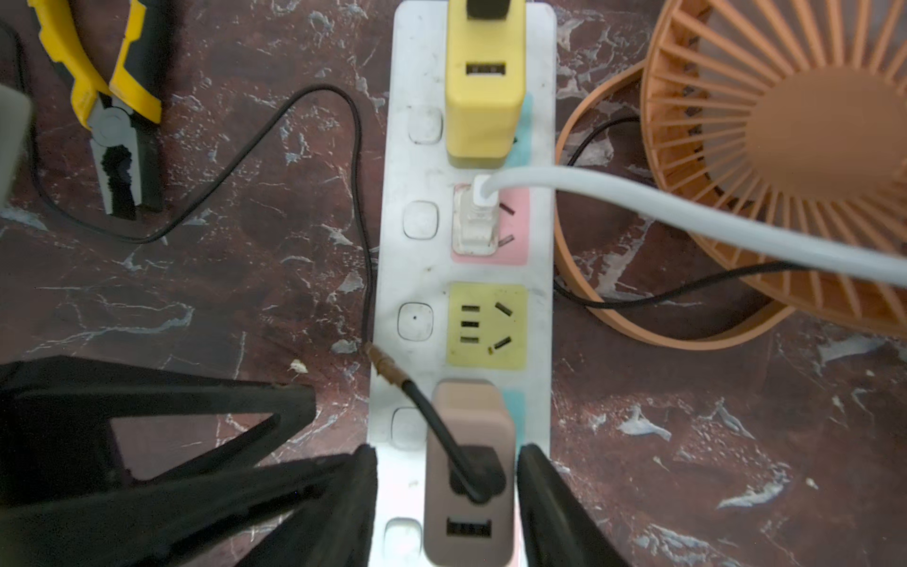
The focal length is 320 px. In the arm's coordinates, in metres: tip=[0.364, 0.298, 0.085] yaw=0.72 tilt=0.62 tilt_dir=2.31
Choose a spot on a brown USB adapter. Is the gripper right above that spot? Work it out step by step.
Brown USB adapter: at (468, 426)
Going straight down, the gripper lands at: (448, 461)
Gap right in the picture: about 0.006 m
Gap up in the picture: about 0.011 m
Picture right, in the arm's axes = (cos(yaw), sin(yaw)) = (cos(0.72), sin(0.72)) = (0.752, 0.659)
Picture up, in the arm's axes = (-sin(yaw), cos(yaw)) = (-0.659, 0.752)
Move = gap right * picture right + gap up * picture up = 0.006 * (0.752, 0.659) + 0.011 * (-0.659, 0.752) = (-0.003, 0.012) m
Target = tip + move = (0.364, 0.298) + (-0.003, 0.012) = (0.361, 0.310) m
Distance to move = sqrt((-0.003)^2 + 0.012^2) = 0.012 m
Lined up (within 0.02 m)? 0.012 < 0.02, so yes
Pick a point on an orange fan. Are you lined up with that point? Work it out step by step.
Orange fan: at (784, 147)
Going straight down, the gripper lands at: (448, 461)
Gap right in the picture: about 0.119 m
Gap up in the picture: about 0.098 m
Picture right, in the arm's axes = (cos(yaw), sin(yaw)) = (cos(0.72), sin(0.72)) = (0.752, 0.659)
Picture up, in the arm's axes = (-sin(yaw), cos(yaw)) = (-0.659, 0.752)
Move = gap right * picture right + gap up * picture up = 0.119 * (0.752, 0.659) + 0.098 * (-0.659, 0.752) = (0.025, 0.152) m
Target = tip + move = (0.364, 0.298) + (0.025, 0.152) = (0.389, 0.450) m
Distance to move = sqrt(0.025^2 + 0.152^2) = 0.154 m
Lined up (within 0.02 m)? 0.154 >= 0.02, so no
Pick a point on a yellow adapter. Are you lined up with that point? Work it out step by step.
Yellow adapter: at (483, 98)
Going straight down, the gripper lands at: (448, 461)
Gap right in the picture: about 0.011 m
Gap up in the picture: about 0.103 m
Picture right, in the arm's axes = (cos(yaw), sin(yaw)) = (cos(0.72), sin(0.72)) = (0.752, 0.659)
Picture up, in the arm's axes = (-sin(yaw), cos(yaw)) = (-0.659, 0.752)
Move = gap right * picture right + gap up * picture up = 0.011 * (0.752, 0.659) + 0.103 * (-0.659, 0.752) = (-0.060, 0.085) m
Target = tip + move = (0.364, 0.298) + (-0.060, 0.085) = (0.304, 0.383) m
Distance to move = sqrt((-0.060)^2 + 0.085^2) = 0.104 m
Lined up (within 0.02 m)? 0.104 >= 0.02, so no
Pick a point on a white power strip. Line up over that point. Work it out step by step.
White power strip: at (391, 275)
Going straight down, the gripper lands at: (448, 461)
Gap right in the picture: about -0.026 m
Gap up in the picture: about 0.060 m
Picture right, in the arm's axes = (cos(yaw), sin(yaw)) = (cos(0.72), sin(0.72)) = (0.752, 0.659)
Picture up, in the arm's axes = (-sin(yaw), cos(yaw)) = (-0.659, 0.752)
Move = gap right * picture right + gap up * picture up = -0.026 * (0.752, 0.659) + 0.060 * (-0.659, 0.752) = (-0.059, 0.028) m
Target = tip + move = (0.364, 0.298) + (-0.059, 0.028) = (0.305, 0.326) m
Distance to move = sqrt((-0.059)^2 + 0.028^2) = 0.065 m
Lined up already (within 0.02 m)? 0.065 >= 0.02, so no
